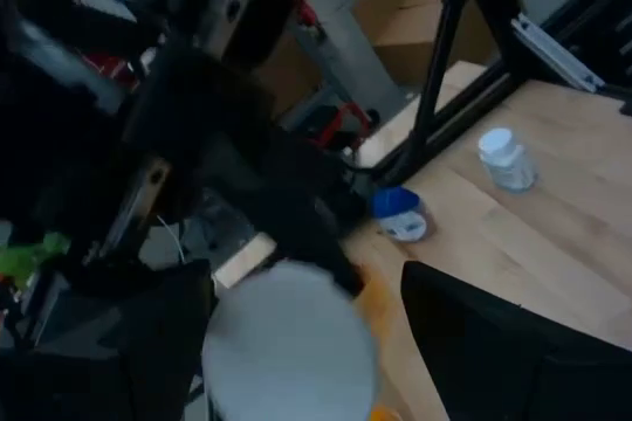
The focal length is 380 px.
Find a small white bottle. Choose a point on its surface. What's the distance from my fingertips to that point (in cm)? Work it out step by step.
Where the fingertips would meet: at (314, 280), depth ≈ 11.0 cm
Small white bottle: at (505, 158), depth ≈ 47.9 cm
Ahead = object depth − fingertip depth = 47.9 − 11.0 = 36.9 cm
Right of the fingertips ≈ 27.7 cm
Down from the fingertips ≈ -9.0 cm
Straight-line distance = √(ahead² + right² + down²) = √(36.9² + 27.7² + (-9.0)²) = 47.0 cm
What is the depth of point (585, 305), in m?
0.38
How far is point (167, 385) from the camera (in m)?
0.07
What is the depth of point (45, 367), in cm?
3.9
